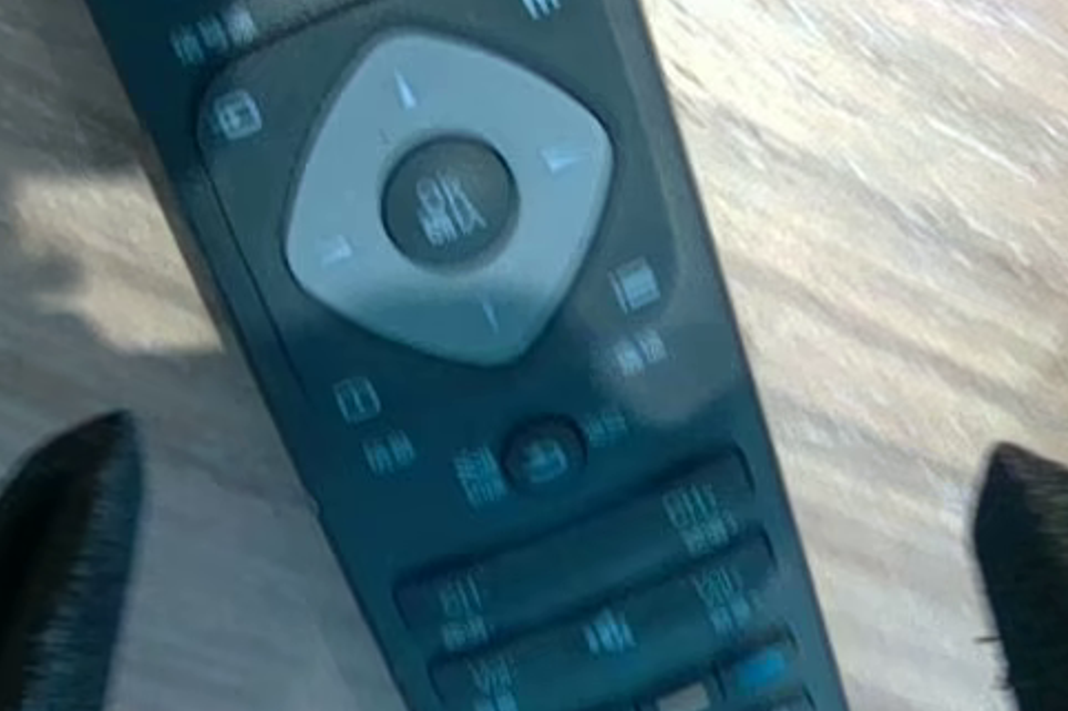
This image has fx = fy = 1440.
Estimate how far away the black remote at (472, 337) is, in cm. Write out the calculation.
True size ≈ 4.8 cm
Edge pixels: (275, 420), (710, 238)
Size in pixels = sqrt((710 - 275)^2 + (420 - 238)^2) = 472 px
Distance from the camera = focal length * true size / size in pixels = 1440 * 4.8 / 472 = 14.6 cm
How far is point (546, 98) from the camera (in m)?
0.138
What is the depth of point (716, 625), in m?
0.159
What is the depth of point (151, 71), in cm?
13.4
